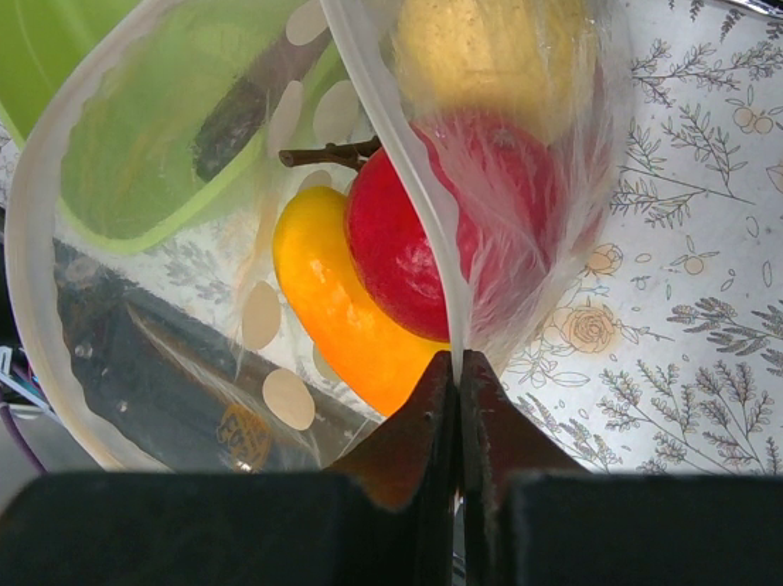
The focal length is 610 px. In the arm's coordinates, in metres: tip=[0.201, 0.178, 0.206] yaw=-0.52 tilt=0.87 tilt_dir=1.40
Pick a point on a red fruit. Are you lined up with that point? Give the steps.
Red fruit: at (384, 244)
Where the gripper would land, going straight down: (604, 294)
Error right in the image ≈ -0.043 m
Error up in the image ≈ 0.028 m
Image right, in the arm's axes = (cos(yaw), sin(yaw)) = (cos(-0.52), sin(-0.52)) = (0.868, -0.497)
Image up, in the arm's axes = (-sin(yaw), cos(yaw)) = (0.497, 0.868)
Move = error right × image right + error up × image up = -0.043 × (0.868, -0.497) + 0.028 × (0.497, 0.868) = (-0.023, 0.046) m
Goal = tip + move = (0.201, 0.178) + (-0.023, 0.046) = (0.178, 0.224) m
Length of the move = √((-0.023)² + 0.046²) = 0.051 m
Lined up (within 0.02 m)? 0.051 ≥ 0.02, so no
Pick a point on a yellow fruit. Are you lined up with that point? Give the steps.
Yellow fruit: at (496, 40)
Where the gripper would land, going straight down: (604, 294)
Error right in the image ≈ -0.004 m
Error up in the image ≈ 0.088 m
Image right, in the arm's axes = (cos(yaw), sin(yaw)) = (cos(-0.52), sin(-0.52)) = (0.868, -0.497)
Image up, in the arm's axes = (-sin(yaw), cos(yaw)) = (0.497, 0.868)
Move = error right × image right + error up × image up = -0.004 × (0.868, -0.497) + 0.088 × (0.497, 0.868) = (0.040, 0.078) m
Goal = tip + move = (0.201, 0.178) + (0.040, 0.078) = (0.241, 0.256) m
Length of the move = √(0.040² + 0.078²) = 0.088 m
Lined up (within 0.02 m)? 0.088 ≥ 0.02, so no
